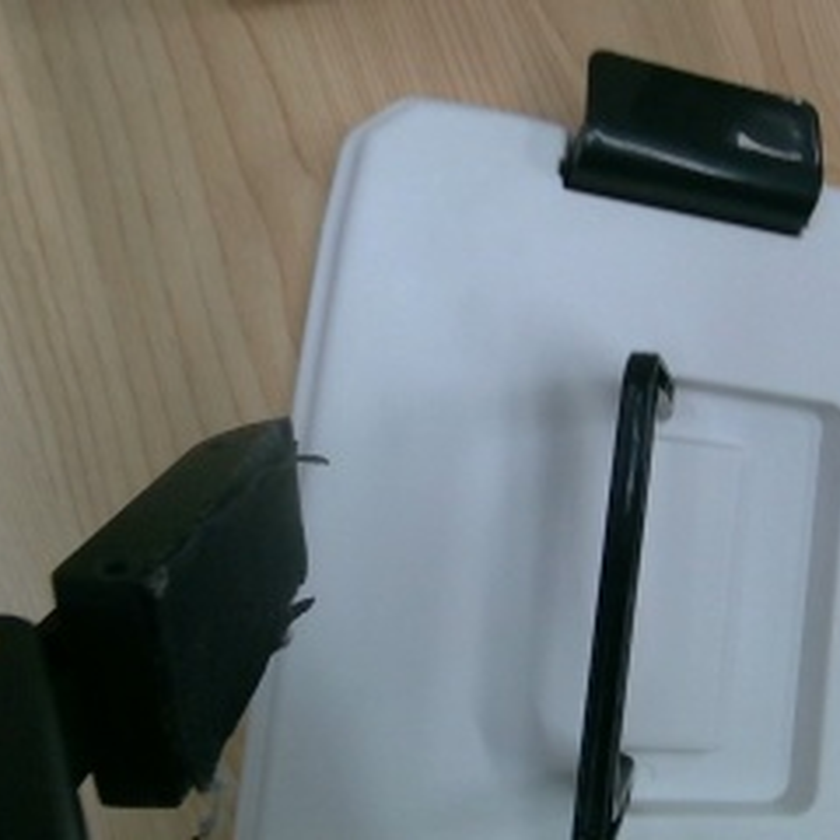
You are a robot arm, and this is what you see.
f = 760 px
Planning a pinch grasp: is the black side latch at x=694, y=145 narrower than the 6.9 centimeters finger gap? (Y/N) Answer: Y
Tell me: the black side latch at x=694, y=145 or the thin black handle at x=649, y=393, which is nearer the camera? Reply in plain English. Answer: In the comparison between the black side latch at x=694, y=145 and the thin black handle at x=649, y=393, the closer to the camera is the thin black handle.
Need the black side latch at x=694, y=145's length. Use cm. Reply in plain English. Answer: Measured along its longest side, the black side latch at x=694, y=145 is about 6.4 centimeters.
